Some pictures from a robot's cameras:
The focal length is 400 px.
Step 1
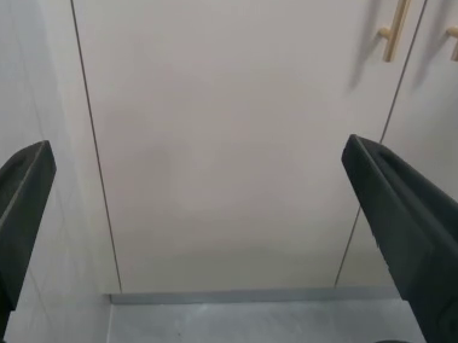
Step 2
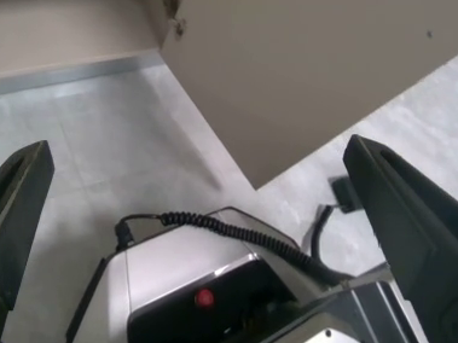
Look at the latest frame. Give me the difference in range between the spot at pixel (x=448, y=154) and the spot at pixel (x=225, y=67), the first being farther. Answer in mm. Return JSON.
{"value_mm": 672}
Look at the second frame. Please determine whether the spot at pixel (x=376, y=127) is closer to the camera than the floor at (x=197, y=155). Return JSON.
{"value": false}
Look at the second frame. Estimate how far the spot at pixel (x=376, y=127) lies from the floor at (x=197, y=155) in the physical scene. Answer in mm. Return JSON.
{"value_mm": 639}
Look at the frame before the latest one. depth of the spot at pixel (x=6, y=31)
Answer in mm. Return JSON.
{"value_mm": 294}
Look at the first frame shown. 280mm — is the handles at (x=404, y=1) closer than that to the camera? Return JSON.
{"value": false}
